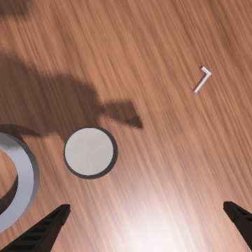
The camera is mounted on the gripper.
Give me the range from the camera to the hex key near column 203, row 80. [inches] 11.2in
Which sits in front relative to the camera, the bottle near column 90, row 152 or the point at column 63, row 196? The bottle near column 90, row 152
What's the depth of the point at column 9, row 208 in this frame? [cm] 22.2cm
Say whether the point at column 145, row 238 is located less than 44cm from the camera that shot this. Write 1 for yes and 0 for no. 1
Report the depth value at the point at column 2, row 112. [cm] 25.5cm
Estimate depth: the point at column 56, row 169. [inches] 10.0in
